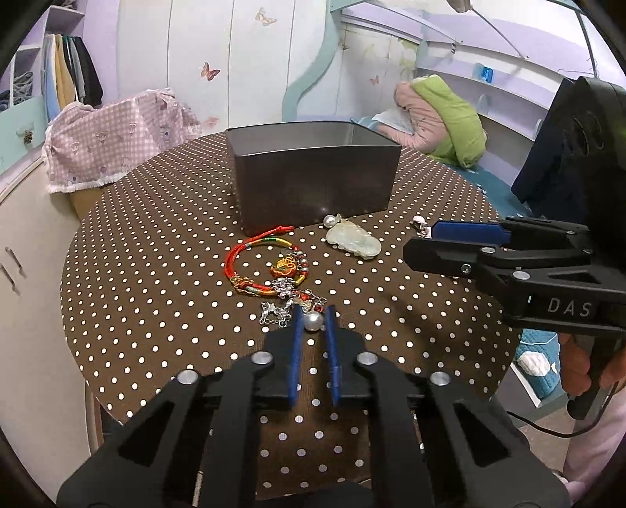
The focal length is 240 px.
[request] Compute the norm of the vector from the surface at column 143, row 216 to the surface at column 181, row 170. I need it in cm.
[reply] 11.5 cm
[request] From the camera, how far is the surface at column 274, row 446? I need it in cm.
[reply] 8.0 cm
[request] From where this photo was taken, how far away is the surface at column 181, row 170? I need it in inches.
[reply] 11.3 in
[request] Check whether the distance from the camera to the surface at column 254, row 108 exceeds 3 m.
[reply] no
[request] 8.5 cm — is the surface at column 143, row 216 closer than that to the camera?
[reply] no
